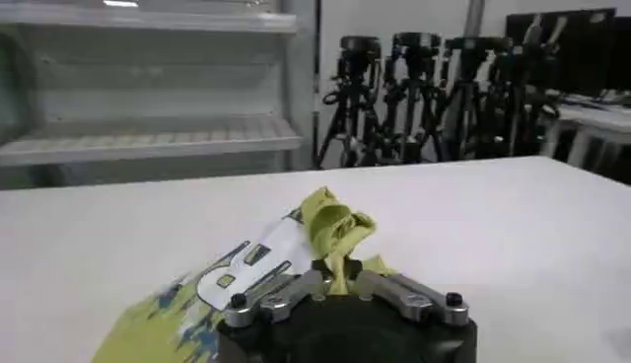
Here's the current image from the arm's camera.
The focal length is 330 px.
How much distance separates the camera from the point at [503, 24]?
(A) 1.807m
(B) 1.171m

(A)

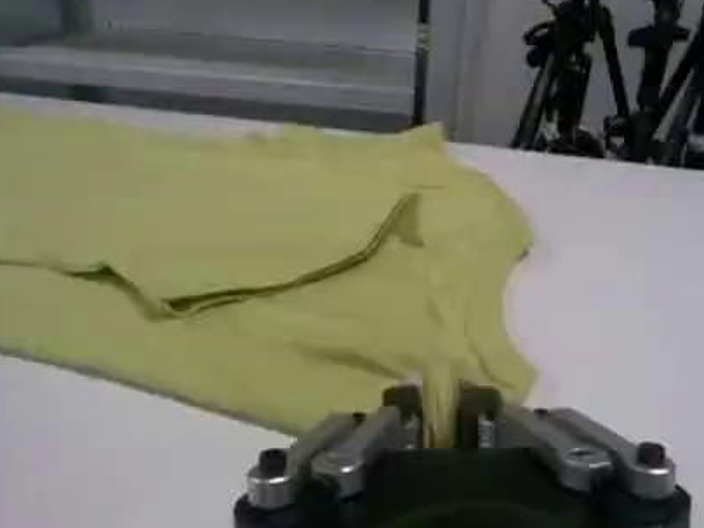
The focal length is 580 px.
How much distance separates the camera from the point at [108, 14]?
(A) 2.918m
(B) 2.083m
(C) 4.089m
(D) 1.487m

(D)

